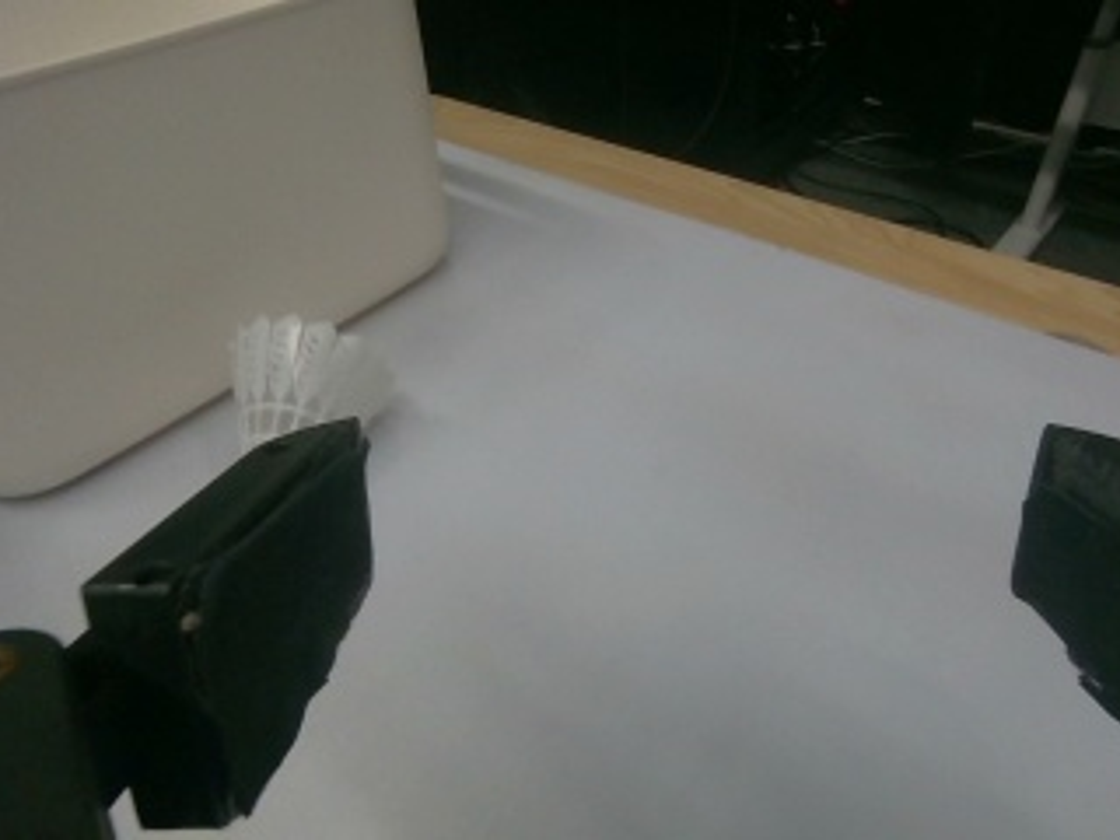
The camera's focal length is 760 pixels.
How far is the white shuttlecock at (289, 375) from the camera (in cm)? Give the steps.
Physical size ≈ 4.9 cm
Opposite edges: (235, 388), (371, 356)
Size in the image = sqrt((371 - 235)^2 + (388 - 356)^2) = 140 px
Depth = focal length * physical size / size in the image = 760 * 4.9 / 140 = 26.6 cm
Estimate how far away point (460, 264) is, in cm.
41.0
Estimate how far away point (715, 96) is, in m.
1.608
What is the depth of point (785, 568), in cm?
26.3
